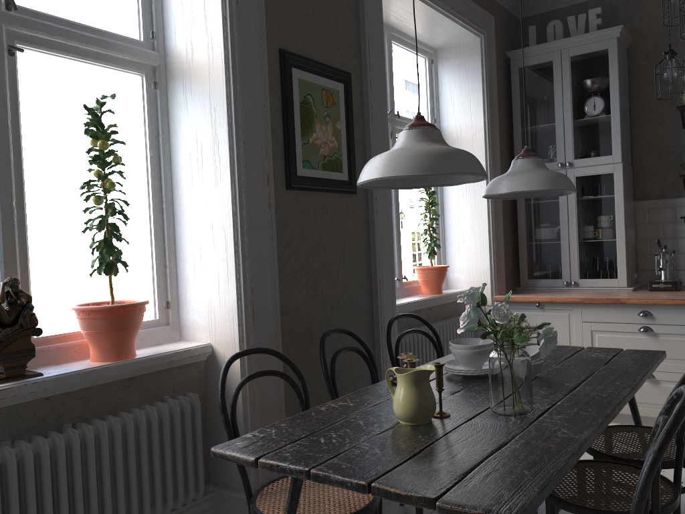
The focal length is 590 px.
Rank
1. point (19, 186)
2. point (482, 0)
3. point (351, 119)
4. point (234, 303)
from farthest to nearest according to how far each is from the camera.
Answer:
point (482, 0) → point (351, 119) → point (234, 303) → point (19, 186)

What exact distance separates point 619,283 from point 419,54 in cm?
225

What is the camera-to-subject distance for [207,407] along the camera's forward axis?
8.16ft

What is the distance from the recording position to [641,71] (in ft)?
14.9

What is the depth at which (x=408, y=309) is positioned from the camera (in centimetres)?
379

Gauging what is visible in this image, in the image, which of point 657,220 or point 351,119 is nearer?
point 351,119

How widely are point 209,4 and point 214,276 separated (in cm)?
109

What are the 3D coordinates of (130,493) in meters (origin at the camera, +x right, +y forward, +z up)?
(-0.84, 2.08, -0.83)

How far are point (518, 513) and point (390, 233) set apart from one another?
2156mm

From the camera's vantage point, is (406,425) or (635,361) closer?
(406,425)

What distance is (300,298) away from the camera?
2667mm

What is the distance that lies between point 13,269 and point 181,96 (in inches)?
37.7

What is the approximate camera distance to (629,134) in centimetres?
452

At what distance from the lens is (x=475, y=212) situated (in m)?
4.47

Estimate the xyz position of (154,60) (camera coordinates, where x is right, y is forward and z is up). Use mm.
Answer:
(-903, 2501, 829)

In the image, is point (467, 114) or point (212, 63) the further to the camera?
point (467, 114)

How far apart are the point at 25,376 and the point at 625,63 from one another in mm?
4388

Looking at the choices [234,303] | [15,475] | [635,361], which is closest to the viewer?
[15,475]

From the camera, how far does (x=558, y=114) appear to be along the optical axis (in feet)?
14.8

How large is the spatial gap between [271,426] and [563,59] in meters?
3.76

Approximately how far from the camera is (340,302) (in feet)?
9.56

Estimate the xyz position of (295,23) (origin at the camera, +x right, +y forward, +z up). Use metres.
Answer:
(-0.33, 2.69, 1.06)

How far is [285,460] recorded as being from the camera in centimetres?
156
